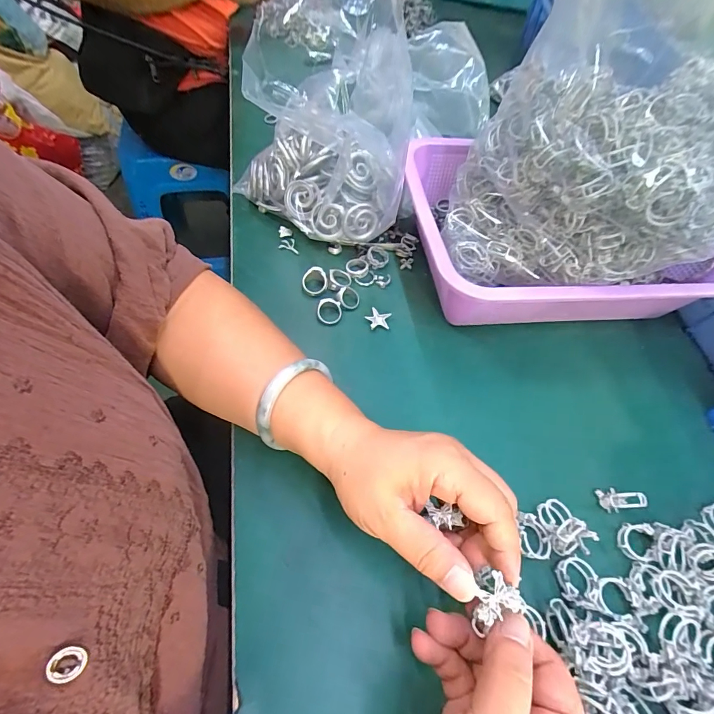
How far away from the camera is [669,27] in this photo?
39.27 inches

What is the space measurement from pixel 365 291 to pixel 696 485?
0.331 meters

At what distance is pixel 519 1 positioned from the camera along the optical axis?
2.758ft

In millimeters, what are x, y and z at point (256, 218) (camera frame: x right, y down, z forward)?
(-112, -155, 431)

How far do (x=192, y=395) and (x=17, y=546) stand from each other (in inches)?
5.81

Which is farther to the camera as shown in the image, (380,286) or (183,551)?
(380,286)

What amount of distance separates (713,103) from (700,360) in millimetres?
511

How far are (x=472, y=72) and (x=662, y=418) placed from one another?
46.9 centimetres

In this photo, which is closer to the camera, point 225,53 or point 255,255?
point 255,255

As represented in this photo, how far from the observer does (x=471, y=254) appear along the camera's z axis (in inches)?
13.31

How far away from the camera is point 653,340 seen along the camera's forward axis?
409mm

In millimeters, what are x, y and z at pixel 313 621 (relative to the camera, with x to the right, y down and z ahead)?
(-27, 166, 243)

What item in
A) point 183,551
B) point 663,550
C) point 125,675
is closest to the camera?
point 125,675

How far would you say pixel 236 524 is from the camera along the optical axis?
10.47 inches

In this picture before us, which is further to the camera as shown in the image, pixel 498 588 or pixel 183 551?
pixel 183 551

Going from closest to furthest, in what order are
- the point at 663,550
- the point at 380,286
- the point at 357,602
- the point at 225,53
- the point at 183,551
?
the point at 183,551 < the point at 357,602 < the point at 663,550 < the point at 380,286 < the point at 225,53

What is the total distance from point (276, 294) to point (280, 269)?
0.102 feet

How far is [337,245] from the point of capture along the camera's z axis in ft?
1.334

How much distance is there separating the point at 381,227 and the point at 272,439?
25.2 cm

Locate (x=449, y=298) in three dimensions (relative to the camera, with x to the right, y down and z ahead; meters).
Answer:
(0.078, -0.049, 0.324)

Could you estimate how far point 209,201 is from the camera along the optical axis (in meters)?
1.173

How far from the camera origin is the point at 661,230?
264 mm

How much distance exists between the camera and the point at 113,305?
23.6 centimetres
